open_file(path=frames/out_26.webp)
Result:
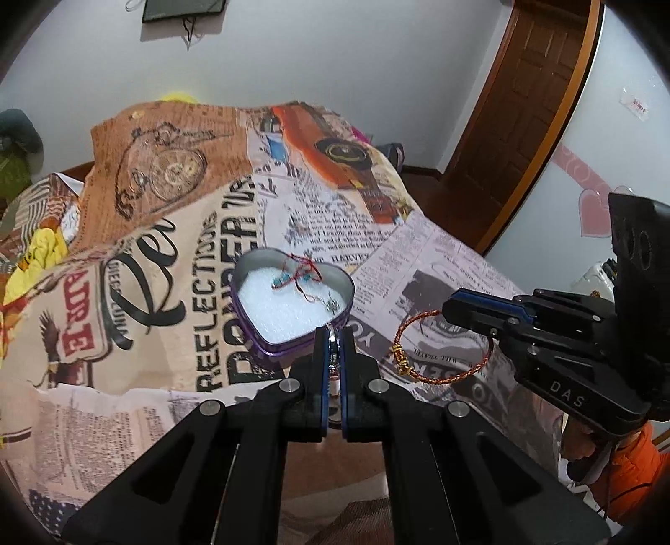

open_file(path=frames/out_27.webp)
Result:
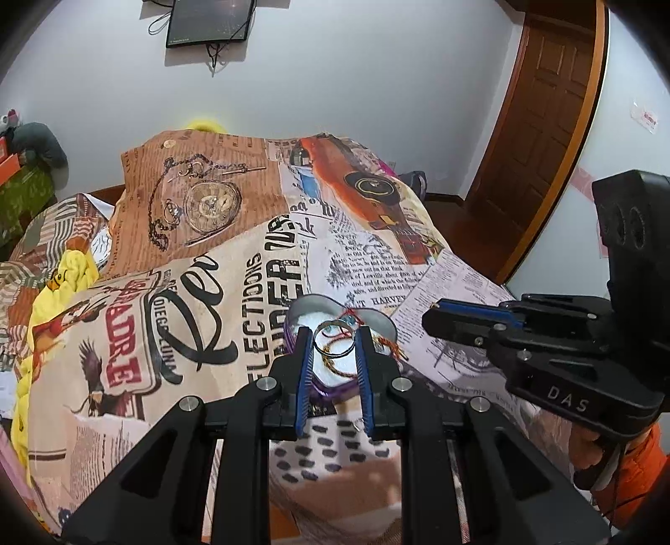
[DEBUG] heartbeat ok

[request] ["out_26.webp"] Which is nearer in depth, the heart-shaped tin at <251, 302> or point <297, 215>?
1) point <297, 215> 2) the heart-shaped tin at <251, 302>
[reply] 2) the heart-shaped tin at <251, 302>
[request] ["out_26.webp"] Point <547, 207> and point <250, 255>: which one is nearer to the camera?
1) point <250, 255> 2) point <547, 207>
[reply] 1) point <250, 255>
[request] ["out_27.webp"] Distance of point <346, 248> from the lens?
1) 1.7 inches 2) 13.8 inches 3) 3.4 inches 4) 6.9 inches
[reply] 2) 13.8 inches
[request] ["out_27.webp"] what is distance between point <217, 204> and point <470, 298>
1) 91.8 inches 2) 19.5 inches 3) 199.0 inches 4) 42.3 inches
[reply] 2) 19.5 inches
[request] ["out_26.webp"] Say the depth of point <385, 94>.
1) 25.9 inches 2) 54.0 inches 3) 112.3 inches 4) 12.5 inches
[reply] 2) 54.0 inches
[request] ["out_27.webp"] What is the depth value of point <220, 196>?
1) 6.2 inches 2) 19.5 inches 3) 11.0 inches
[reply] 2) 19.5 inches
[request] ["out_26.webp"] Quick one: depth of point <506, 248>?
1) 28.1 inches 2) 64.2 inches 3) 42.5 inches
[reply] 3) 42.5 inches
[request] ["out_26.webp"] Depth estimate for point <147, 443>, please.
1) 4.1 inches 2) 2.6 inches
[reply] 1) 4.1 inches
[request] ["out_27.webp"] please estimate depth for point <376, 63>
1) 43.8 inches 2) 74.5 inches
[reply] 1) 43.8 inches
